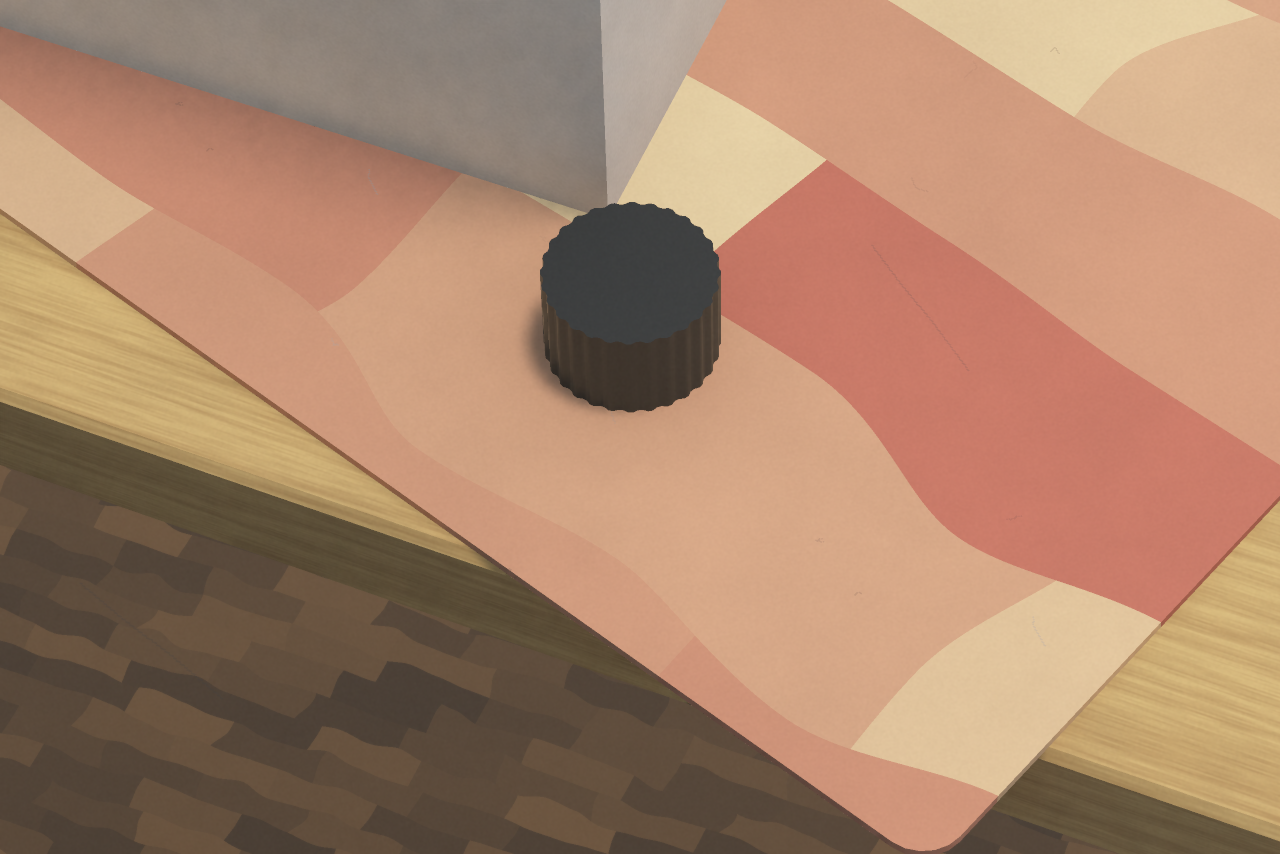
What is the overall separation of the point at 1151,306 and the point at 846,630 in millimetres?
102

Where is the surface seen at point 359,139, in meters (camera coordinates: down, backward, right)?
(-0.061, -0.944, -0.059)

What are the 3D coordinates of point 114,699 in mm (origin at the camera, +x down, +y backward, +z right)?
(112, -1835, -216)

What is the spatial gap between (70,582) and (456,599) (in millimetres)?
993

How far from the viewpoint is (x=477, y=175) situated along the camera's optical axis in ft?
3.07

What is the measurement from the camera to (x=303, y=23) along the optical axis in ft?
3.02

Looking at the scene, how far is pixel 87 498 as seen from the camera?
6.217ft

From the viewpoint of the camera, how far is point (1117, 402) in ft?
2.95

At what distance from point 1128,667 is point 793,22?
176 millimetres

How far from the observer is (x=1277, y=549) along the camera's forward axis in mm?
881

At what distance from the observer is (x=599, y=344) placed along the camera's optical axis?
88.5 cm

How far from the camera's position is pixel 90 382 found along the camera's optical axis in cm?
91.0

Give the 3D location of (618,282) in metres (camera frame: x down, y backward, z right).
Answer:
(-0.029, -0.892, -0.004)

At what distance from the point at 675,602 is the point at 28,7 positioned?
20.2 cm

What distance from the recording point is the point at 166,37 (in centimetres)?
94.3

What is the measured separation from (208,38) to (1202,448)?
0.23 meters

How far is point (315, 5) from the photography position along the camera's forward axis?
914mm

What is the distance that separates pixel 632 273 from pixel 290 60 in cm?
9.3
